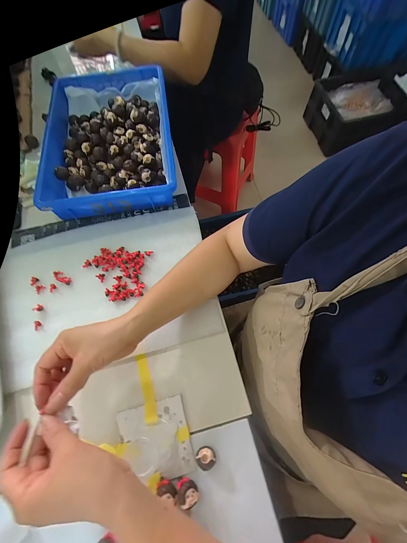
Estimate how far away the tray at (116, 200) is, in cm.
49.6
